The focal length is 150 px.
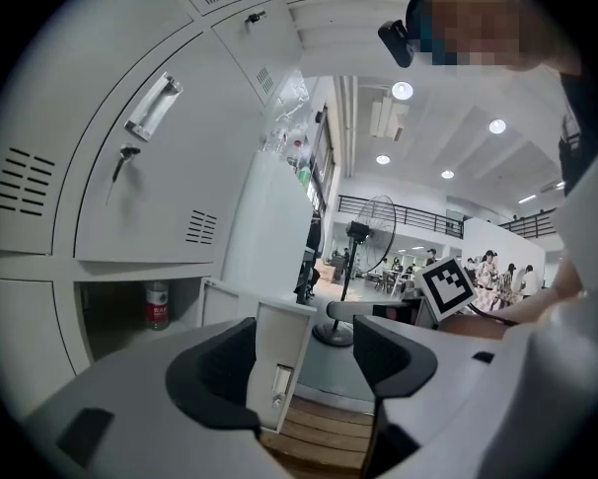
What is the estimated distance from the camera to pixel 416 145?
3.693 m

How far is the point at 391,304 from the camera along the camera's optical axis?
0.152m

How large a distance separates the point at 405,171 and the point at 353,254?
601.1 cm

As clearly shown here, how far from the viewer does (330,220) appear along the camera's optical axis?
17.691ft

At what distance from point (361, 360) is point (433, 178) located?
749.5 cm

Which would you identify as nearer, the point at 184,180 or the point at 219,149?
the point at 184,180

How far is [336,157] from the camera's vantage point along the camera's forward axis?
500.3cm

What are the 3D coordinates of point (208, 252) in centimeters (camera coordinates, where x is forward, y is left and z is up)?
(29.3, 19.4, -2.7)

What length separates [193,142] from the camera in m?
0.201

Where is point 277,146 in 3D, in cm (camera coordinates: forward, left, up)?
(47.5, 7.5, 32.5)

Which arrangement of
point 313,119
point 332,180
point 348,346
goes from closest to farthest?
point 348,346, point 313,119, point 332,180

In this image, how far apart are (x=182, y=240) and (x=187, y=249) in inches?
0.88

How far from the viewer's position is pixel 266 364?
264 mm

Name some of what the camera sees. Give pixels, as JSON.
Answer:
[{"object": "open locker", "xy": [111, 329]}]

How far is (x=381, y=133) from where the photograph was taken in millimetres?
3899

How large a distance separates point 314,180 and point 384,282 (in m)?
3.799

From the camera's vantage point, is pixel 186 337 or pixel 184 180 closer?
pixel 186 337

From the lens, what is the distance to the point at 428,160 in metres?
3.970
